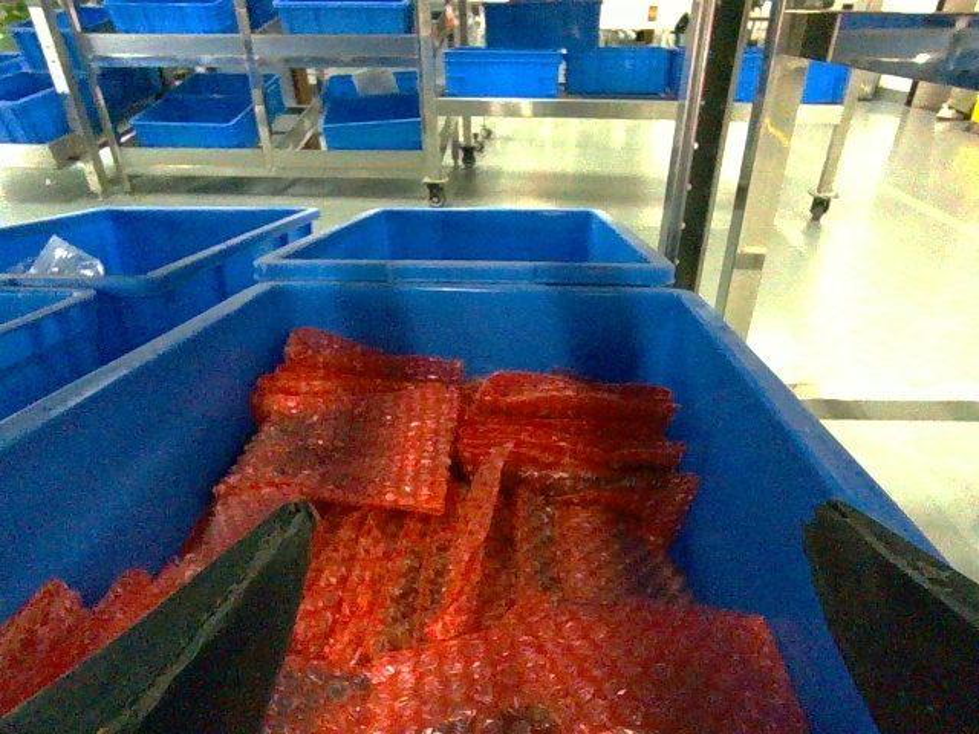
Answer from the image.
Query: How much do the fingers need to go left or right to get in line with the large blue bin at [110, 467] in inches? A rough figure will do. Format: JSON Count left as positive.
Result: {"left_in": 8}
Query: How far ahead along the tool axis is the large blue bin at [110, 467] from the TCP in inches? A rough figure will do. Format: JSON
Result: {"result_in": 6}
